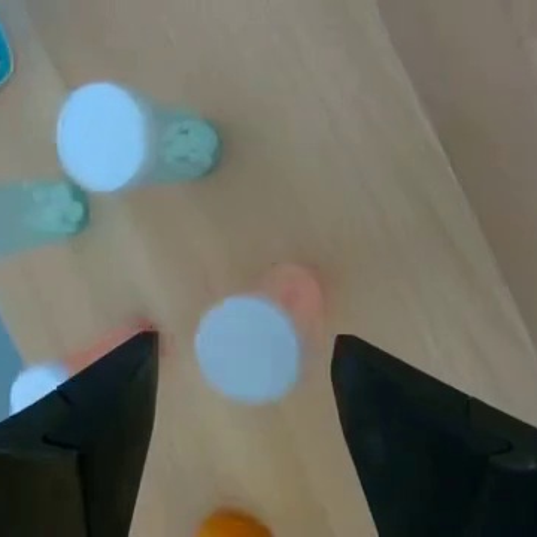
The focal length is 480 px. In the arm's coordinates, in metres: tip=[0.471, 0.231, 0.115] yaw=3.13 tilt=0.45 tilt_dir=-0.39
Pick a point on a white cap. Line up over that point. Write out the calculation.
White cap: pixel (248, 348)
Spot straight below the gripper: (258, 348)
Offset right in the picture ≈ -0.002 m
Offset up in the picture ≈ 0.000 m
Picture right, in the arm's axes = (cos(yaw), sin(yaw)) = (cos(3.13), sin(3.13)) = (-1.000, 0.012)
Picture up, in the arm's axes = (-sin(yaw), cos(yaw)) = (-0.012, -1.000)
Move = offset right * picture right + offset up * picture up = -0.002 * (-1.000, 0.012) + 0.000 * (-0.012, -1.000) = (0.002, 0.000) m
Target = tip + move = (0.471, 0.231) + (0.002, 0.000) = (0.473, 0.231) m
Distance to move = sqrt(0.002^2 + 0.000^2) = 0.002 m
Lined up to begin with (within 0.02 m)? 0.002 < 0.02, so yes
